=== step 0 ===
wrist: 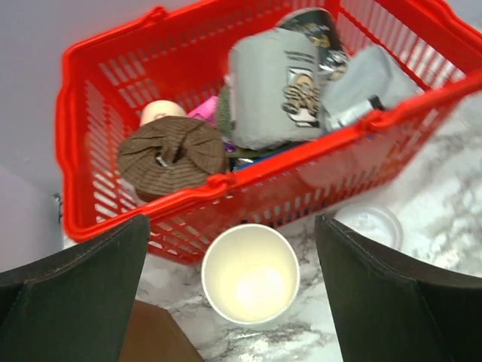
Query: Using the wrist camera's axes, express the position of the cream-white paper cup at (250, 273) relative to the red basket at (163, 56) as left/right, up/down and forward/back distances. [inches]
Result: right: 5.4 inches; down: 12.4 inches; back: 3.8 inches
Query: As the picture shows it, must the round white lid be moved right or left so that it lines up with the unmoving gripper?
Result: left
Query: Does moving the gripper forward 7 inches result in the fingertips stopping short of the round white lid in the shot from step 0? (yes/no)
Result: no
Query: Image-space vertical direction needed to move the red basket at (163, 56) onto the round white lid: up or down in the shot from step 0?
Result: down
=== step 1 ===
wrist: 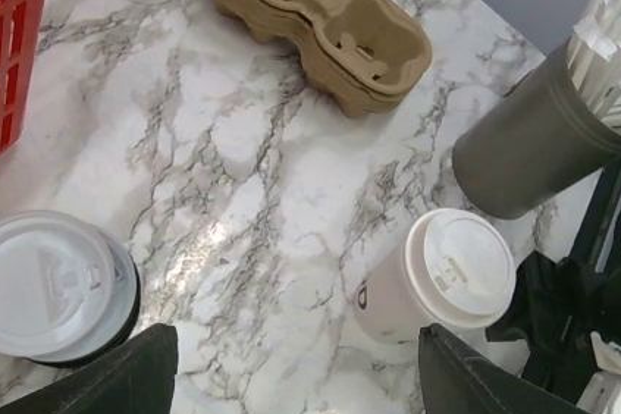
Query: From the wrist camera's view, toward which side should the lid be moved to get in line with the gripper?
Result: right
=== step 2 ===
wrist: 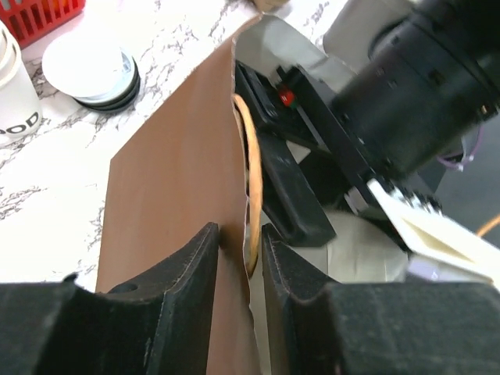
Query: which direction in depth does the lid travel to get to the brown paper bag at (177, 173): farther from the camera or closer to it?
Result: closer
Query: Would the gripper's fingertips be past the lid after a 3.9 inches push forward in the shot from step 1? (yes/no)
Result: no
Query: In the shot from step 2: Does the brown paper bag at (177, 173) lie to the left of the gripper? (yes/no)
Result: yes
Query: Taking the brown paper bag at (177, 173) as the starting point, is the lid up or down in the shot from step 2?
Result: up
